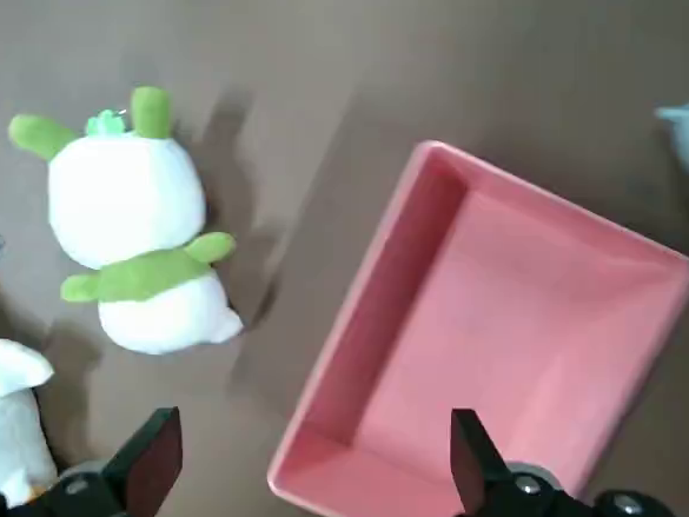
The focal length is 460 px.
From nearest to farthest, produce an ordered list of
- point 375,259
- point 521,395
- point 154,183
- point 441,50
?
point 375,259 < point 154,183 < point 441,50 < point 521,395

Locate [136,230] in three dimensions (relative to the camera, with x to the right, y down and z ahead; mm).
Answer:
(-176, -24, 382)

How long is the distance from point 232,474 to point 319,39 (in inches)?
18.00

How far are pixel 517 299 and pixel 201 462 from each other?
0.374 meters

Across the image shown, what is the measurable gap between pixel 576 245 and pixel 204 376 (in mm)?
402

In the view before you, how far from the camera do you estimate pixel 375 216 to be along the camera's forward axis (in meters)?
0.454

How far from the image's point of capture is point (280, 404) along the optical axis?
0.479m

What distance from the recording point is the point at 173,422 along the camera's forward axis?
13.4cm

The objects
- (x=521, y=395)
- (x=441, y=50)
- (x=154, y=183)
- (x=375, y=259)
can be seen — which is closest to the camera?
(x=375, y=259)

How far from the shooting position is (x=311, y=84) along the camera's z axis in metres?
0.442

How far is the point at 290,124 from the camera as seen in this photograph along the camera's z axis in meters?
0.447

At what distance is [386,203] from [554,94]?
19.3 cm

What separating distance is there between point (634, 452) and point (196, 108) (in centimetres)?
57.3

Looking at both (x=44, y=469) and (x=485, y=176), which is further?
(x=44, y=469)

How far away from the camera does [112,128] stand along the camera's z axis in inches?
15.47

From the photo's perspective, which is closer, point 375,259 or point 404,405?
point 375,259

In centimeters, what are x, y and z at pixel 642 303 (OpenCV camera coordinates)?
(26.0, 3.9, 39.5)

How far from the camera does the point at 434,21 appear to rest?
17.03 inches

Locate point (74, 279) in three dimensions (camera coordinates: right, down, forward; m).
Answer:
(-0.243, 0.019, 0.409)

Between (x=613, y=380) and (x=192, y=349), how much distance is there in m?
0.399

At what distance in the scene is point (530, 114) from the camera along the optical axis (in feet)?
1.445

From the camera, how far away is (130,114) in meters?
0.452

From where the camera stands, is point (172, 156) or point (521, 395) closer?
point (172, 156)
